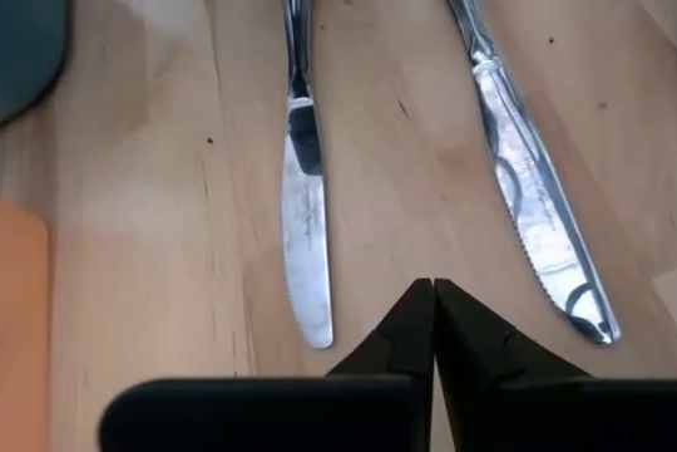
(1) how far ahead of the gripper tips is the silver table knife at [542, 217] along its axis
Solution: I'd say 0.028 meters.
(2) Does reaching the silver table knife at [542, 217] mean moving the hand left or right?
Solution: Easy: right.
